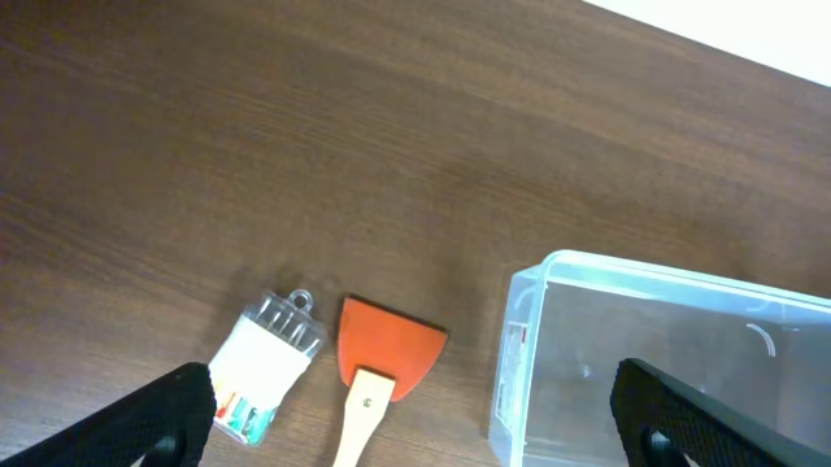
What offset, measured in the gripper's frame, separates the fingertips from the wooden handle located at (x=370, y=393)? Move the gripper 3.9 centimeters to the left, 20.4 centimeters down and 18.8 centimeters forward.
